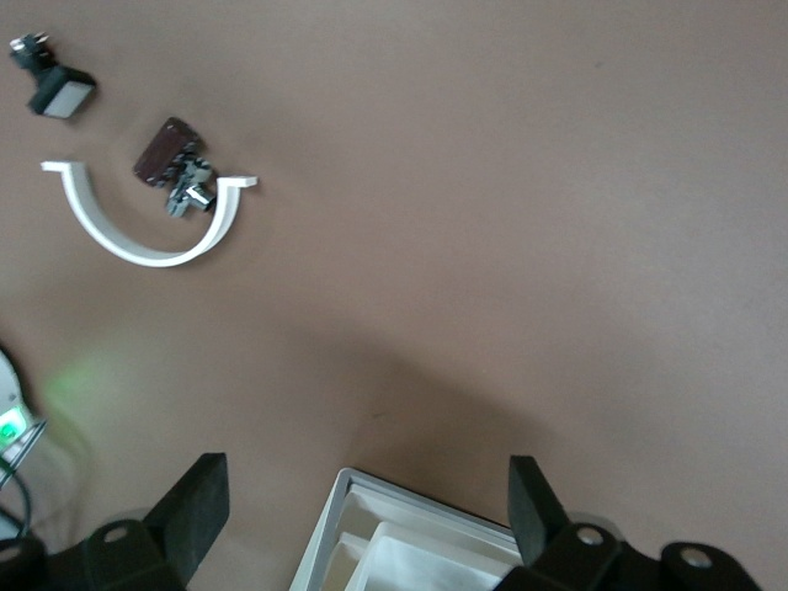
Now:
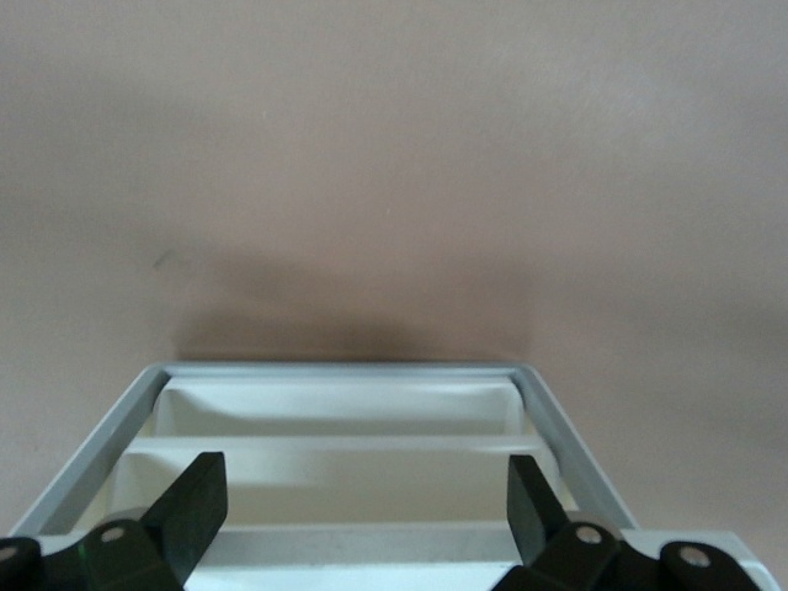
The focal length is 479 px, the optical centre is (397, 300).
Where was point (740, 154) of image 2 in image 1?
[747, 496]
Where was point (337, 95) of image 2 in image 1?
[530, 380]
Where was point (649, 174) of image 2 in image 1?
[688, 484]
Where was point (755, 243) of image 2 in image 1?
[738, 544]
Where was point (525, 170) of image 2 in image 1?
[616, 455]
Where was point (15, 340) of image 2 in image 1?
[265, 420]
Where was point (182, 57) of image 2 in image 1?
[455, 330]
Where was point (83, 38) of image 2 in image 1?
[406, 302]
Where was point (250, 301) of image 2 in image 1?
[419, 456]
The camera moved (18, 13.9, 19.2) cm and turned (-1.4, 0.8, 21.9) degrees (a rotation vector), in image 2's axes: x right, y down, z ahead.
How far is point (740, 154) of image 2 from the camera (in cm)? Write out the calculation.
Same point in image 1: (747, 496)
Lens distortion: small
With the camera's turn undone = (747, 496) rotated by (1.4, -0.8, -21.9) degrees = (780, 340)
Parallax in y = 340 − 154 = 186 px
Pixels from centre = 340 − 300 = 40 px
Depth = (focal length × move down − pixels from centre × move ahead) ÷ parallax = (479 × 13.9 − 40 × 19.2) ÷ 186 = (6658.1 − 768) ÷ 186 = 5890.1 ÷ 186 = 31.7 cm
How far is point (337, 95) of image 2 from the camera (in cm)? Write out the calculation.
Same point in image 1: (530, 380)
Lens distortion: small
With the camera's turn undone = (530, 380) rotated by (1.4, -0.8, -21.9) degrees = (541, 314)
Parallax in y = 314 − 95 = 219 px
Pixels from centre = 314 − 300 = 14 px
Depth = (focal length × move down − pixels from centre × move ahead) ÷ parallax = (479 × 13.9 − 14 × 19.2) ÷ 219 = (6658.1 − 268.8) ÷ 219 = 6389.3 ÷ 219 = 29.2 cm
